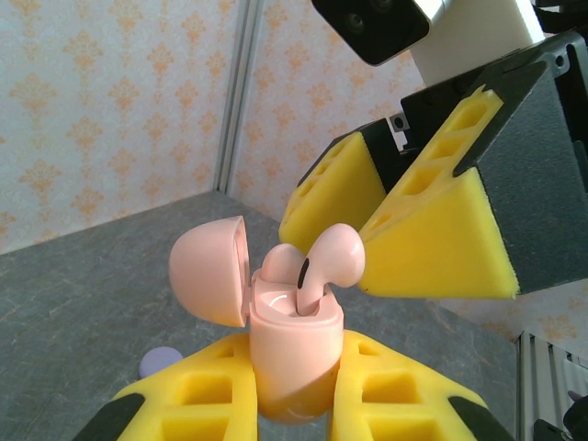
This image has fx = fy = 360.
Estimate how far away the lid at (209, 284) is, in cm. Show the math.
Physical size ~ 2.3 cm
Opposite edges: (209, 222), (209, 321)
Size in pixels = 321 - 222 = 99 px
Depth = focal length * physical size / size in pixels = 360 * 2.3 / 99 = 8.4 cm
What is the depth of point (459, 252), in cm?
8.6
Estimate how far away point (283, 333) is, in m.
0.069
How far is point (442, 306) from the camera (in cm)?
67.1
